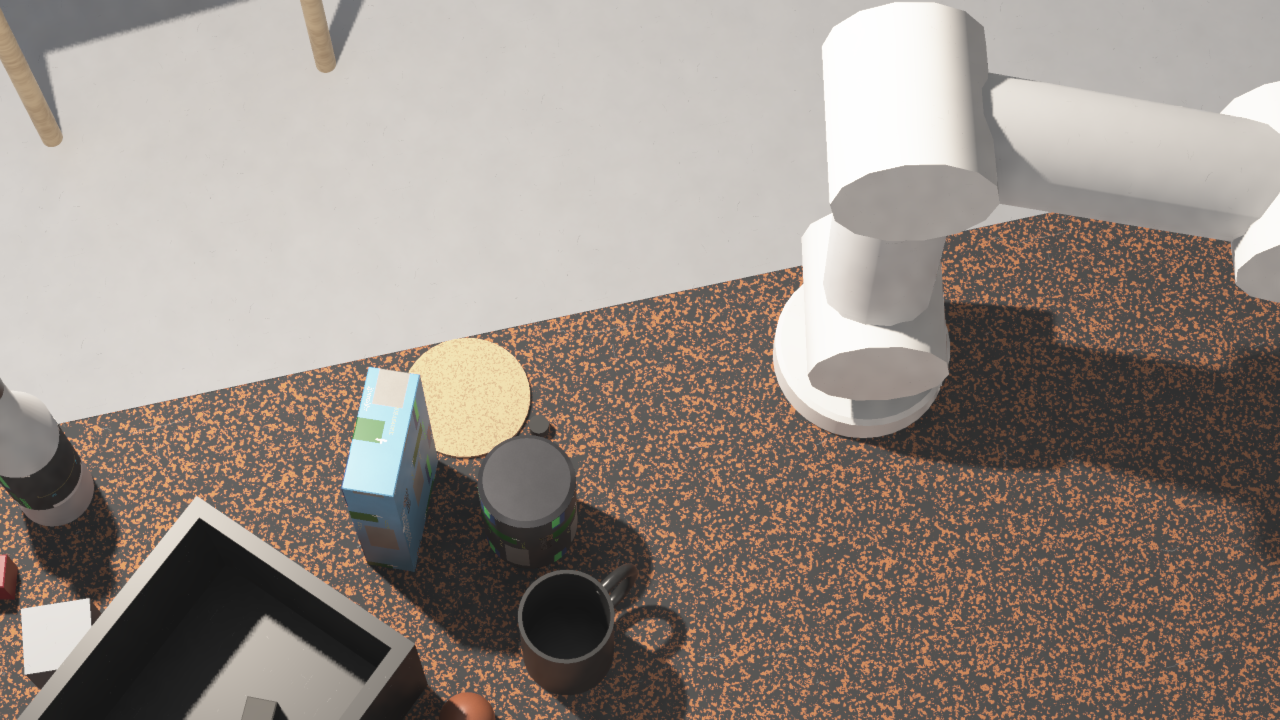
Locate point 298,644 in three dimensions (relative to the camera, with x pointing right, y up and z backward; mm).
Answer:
(-265, -221, -1611)

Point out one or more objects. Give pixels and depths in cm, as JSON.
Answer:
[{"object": "mug", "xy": [571, 627], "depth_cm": 161.9}, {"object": "can", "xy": [528, 501], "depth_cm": 154.7}]

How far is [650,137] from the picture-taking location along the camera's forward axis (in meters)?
2.812

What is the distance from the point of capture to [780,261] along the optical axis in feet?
8.997

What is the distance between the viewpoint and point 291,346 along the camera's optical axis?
8.804 ft

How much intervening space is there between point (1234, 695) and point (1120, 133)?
1.678 feet

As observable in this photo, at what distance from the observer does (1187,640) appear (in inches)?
64.08

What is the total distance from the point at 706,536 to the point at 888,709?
7.74 inches

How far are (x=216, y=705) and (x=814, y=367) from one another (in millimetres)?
526

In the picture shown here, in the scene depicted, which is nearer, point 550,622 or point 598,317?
point 550,622

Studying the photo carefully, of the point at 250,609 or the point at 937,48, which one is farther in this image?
the point at 250,609

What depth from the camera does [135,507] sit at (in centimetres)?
165.6

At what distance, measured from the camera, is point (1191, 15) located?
114.23 inches

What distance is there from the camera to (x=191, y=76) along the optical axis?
9.307 feet

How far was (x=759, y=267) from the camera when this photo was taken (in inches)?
107.81

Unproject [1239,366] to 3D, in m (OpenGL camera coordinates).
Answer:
(0.497, -0.005, -1.719)

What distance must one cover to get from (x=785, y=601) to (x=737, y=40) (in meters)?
1.391

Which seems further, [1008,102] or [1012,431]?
[1012,431]
